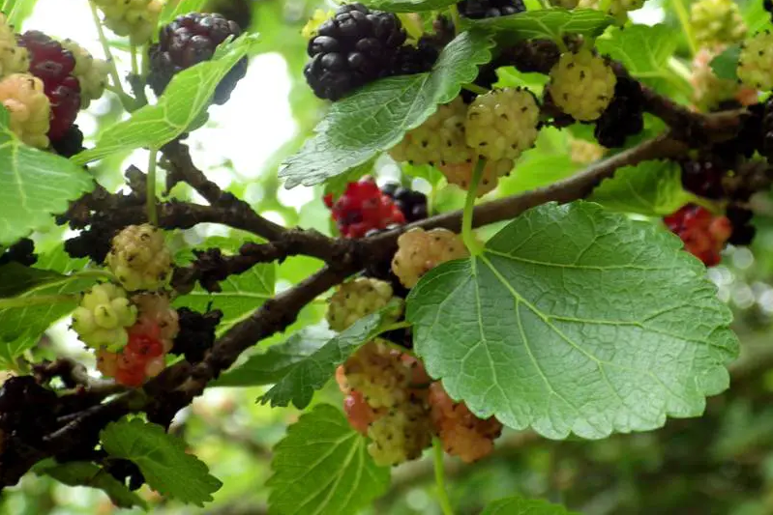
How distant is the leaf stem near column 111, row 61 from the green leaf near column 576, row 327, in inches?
Approx. 3.8 inches.
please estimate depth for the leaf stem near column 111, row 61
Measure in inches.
Approx. 11.0 inches.
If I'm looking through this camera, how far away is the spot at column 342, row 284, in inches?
Approx. 12.0 inches.
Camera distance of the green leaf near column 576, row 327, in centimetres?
Approx. 26.7 centimetres.
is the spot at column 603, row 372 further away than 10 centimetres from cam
Yes.
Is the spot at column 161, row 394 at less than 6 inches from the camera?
No.
